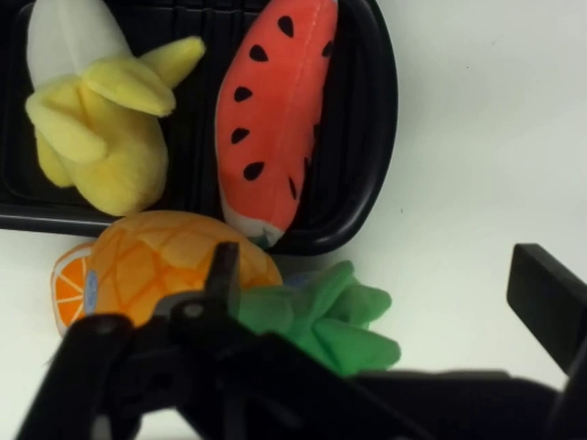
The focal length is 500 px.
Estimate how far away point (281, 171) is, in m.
0.24
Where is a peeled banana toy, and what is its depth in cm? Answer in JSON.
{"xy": [98, 102], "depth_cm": 25.3}
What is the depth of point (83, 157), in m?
0.24
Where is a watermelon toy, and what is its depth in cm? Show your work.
Location: (268, 109)
Edges: (218, 98), (320, 116)
Apparent size = sqrt((320 - 218)^2 + (116 - 98)^2) = 104 px
Real size ≈ 5.4 cm
Depth = focal length * real size / apparent size = 500 * 5.4 / 104 = 26.0 cm
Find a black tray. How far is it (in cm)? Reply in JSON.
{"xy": [171, 0], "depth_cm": 29.3}
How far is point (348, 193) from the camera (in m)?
0.27
